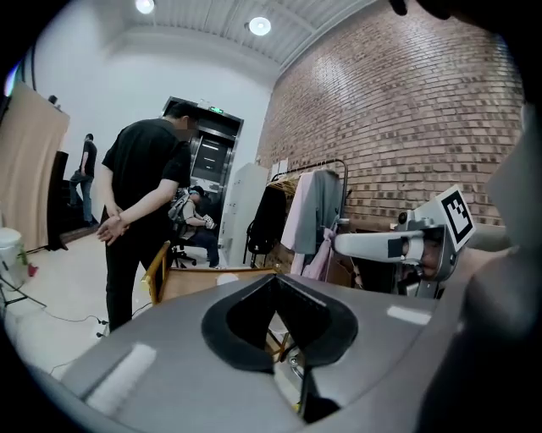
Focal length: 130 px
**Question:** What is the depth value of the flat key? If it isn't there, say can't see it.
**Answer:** can't see it

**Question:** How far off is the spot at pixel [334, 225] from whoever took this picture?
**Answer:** The distance between the lens and the spot at pixel [334, 225] is 0.78 m.

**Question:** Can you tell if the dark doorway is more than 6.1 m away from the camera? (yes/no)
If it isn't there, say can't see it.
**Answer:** No

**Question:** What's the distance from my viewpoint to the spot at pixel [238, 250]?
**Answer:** Along the camera's viewing axis, the spot at pixel [238, 250] is 2.11 m out.

